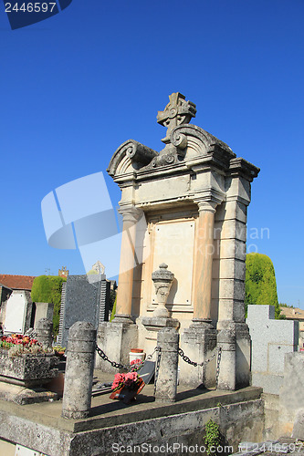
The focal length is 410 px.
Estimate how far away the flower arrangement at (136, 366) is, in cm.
657.0
